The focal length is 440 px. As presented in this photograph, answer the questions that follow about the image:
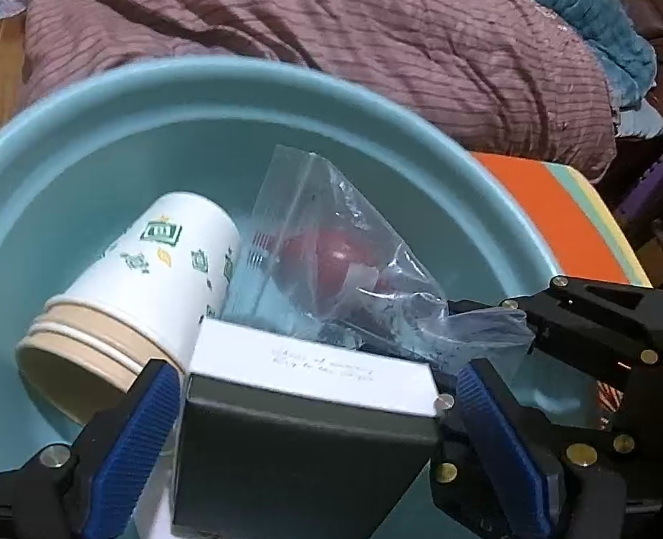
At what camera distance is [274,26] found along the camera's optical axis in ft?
1.366

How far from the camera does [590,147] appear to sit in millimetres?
899

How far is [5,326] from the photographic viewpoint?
5.01 inches

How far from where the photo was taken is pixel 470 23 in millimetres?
587

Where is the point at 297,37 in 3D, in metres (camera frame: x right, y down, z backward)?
(-0.035, -0.247, -0.424)

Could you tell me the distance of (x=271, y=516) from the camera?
0.126m

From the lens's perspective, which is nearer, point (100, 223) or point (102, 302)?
point (102, 302)

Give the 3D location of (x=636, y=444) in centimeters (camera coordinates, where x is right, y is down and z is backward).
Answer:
(8.4, 4.9, -9.3)

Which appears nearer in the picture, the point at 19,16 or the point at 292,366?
the point at 292,366

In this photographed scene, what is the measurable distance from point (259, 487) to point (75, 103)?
154 mm

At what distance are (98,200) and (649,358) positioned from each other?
0.228m

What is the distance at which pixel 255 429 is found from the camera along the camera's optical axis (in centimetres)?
10.6

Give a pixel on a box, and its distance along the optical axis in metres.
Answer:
(301,449), 0.110 metres

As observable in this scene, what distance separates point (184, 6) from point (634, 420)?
504 mm

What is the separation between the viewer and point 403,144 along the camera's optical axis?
0.217 m

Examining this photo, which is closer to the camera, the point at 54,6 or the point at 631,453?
the point at 631,453

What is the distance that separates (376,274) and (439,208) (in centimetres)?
7.2

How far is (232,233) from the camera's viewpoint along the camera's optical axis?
0.198 meters
